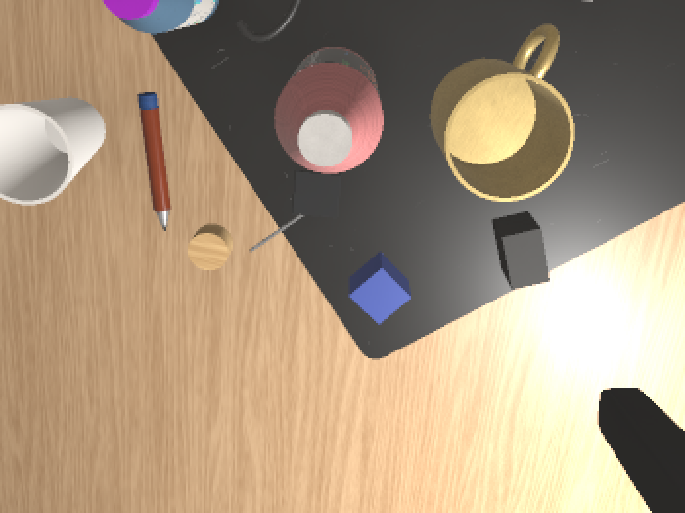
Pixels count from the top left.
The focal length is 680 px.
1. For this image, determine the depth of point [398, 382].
Close to 65.4cm.
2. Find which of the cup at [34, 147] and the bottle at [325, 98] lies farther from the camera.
The more distant is the cup.
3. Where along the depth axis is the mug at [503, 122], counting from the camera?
Maybe 55.5cm.
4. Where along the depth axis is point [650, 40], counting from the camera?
Maybe 53.1cm.
